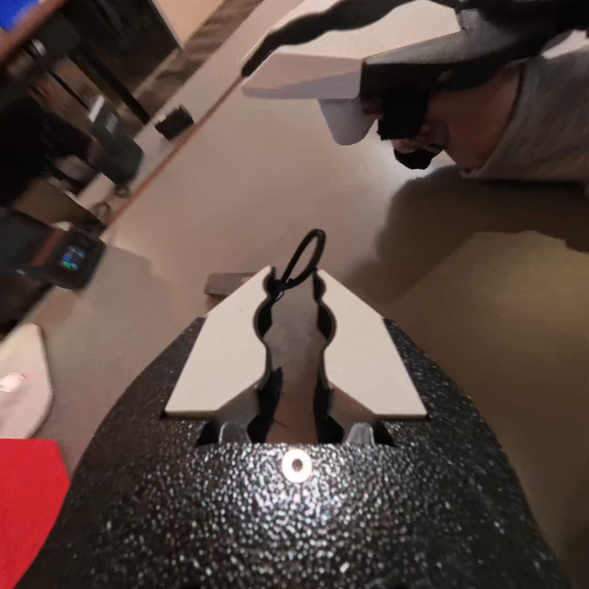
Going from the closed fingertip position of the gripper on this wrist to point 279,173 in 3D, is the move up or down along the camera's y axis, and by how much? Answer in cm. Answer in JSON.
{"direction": "up", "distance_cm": 12.5}

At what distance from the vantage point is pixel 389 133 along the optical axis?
14.1 centimetres

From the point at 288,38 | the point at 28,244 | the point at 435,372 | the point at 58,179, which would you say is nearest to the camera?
the point at 435,372

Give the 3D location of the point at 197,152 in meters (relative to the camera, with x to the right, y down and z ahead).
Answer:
(-0.148, -0.217, 0.377)

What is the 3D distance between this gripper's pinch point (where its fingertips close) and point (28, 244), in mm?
382

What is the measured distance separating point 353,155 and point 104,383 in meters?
0.344

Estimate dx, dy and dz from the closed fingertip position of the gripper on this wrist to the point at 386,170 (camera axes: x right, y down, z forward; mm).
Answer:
(86, -102, 80)

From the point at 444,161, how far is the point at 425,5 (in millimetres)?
127

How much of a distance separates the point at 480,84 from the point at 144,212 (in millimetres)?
392

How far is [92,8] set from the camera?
2.494 meters

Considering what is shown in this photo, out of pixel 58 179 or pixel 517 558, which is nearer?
pixel 517 558

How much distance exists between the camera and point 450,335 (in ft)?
0.521

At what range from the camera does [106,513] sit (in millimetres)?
44

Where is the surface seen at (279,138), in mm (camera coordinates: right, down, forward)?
(-18, -198, 314)

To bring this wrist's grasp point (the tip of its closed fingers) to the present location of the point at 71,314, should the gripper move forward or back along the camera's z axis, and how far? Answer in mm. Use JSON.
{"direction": "forward", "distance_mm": 167}

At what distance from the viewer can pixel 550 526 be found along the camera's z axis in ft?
0.373

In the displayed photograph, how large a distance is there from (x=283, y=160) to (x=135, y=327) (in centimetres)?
25.2

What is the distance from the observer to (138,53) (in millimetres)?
2874

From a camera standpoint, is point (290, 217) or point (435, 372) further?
point (290, 217)

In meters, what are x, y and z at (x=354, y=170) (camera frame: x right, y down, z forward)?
(0.060, -0.123, 0.246)

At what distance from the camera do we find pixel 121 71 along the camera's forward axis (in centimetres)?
284.5

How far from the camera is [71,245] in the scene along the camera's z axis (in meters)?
0.317

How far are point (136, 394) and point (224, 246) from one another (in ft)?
0.720

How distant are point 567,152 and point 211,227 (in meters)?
0.297

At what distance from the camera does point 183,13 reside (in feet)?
9.549

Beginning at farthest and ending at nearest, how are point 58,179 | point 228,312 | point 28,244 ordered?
point 58,179
point 28,244
point 228,312

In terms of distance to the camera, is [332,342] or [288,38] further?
[288,38]
